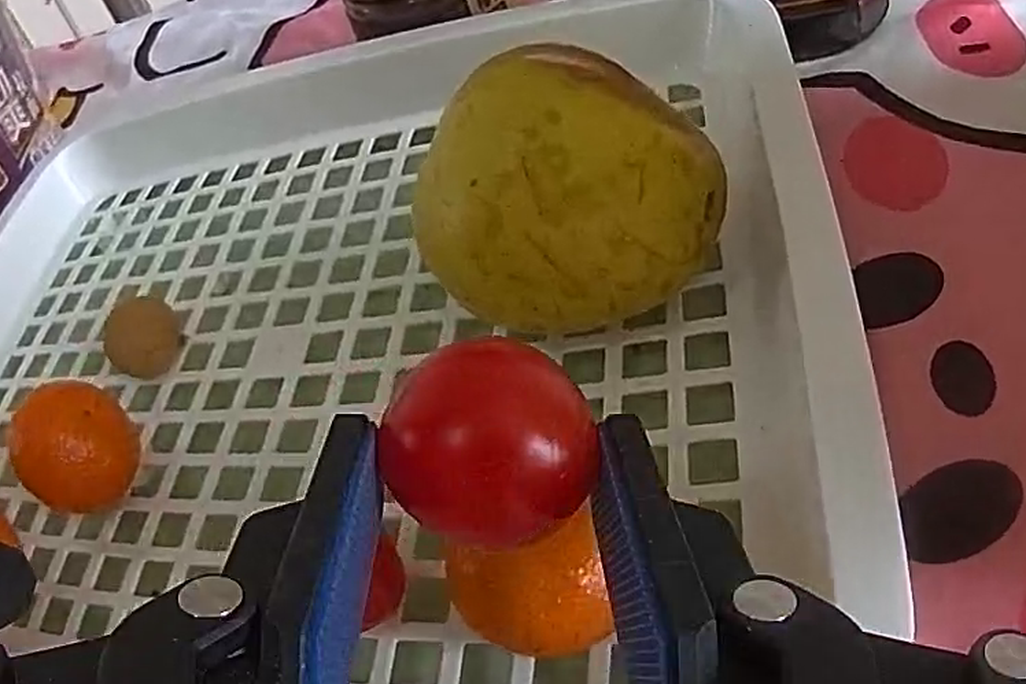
distance from camera to the tray seen at [250, 200] (cm): 30.8
the red tomato seen at [486, 442] distance to camera (cm): 10.6
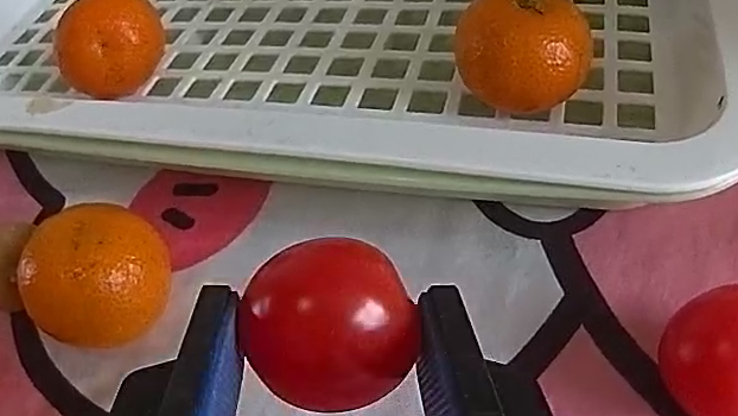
distance from camera to the red tomato seen at [329, 320] (cm): 10.8
the white slotted tray seen at [310, 68] distance to camera (cm): 24.3
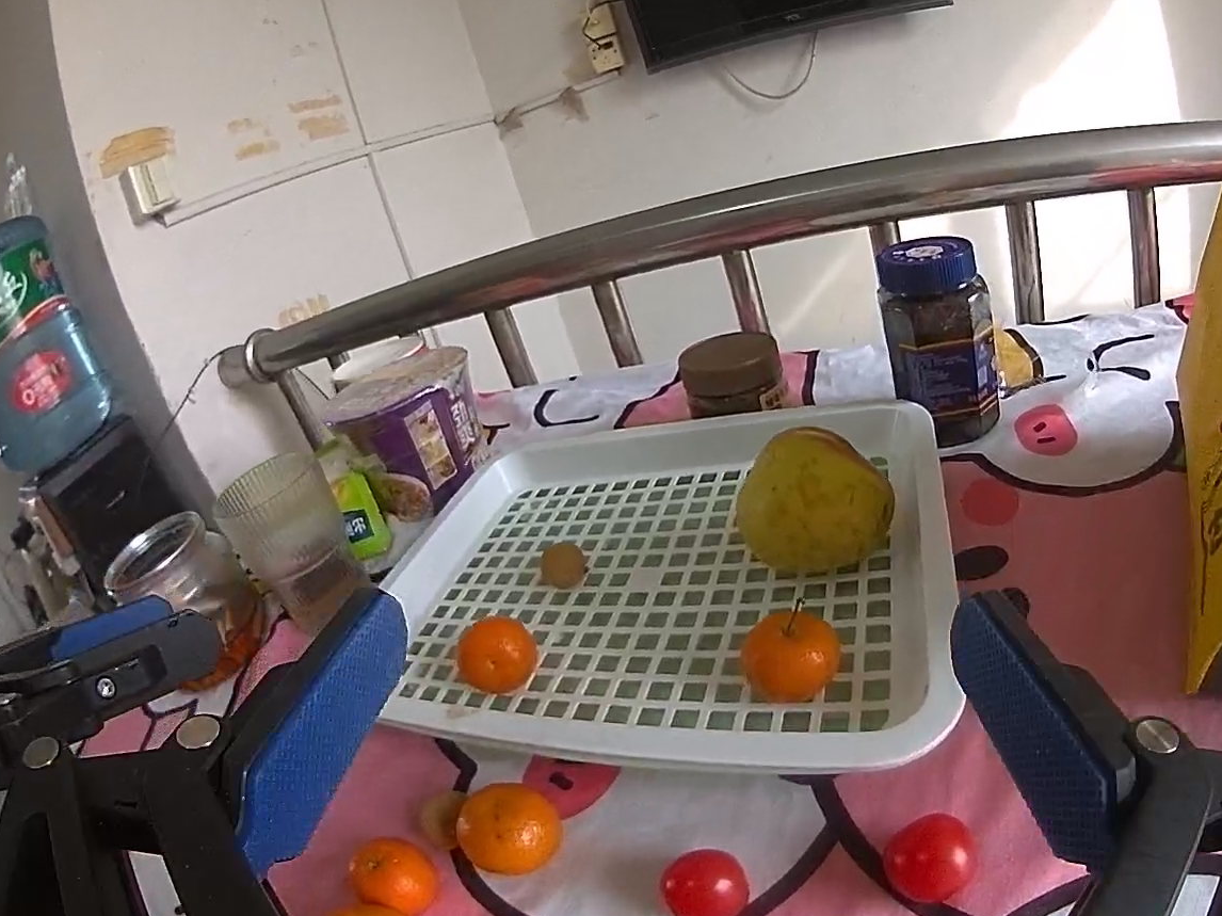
distance from camera to the large yellow-green fruit seen at [816, 508] (cm): 27.9
the white slotted tray seen at [638, 680] distance to camera (cm): 27.7
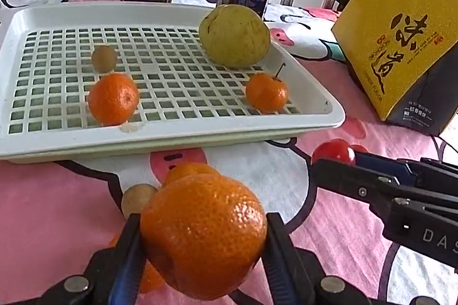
distance from camera to the tray seen at [26, 113] (cm): 23.0
the bag seen at [416, 34] distance to camera (cm): 32.1
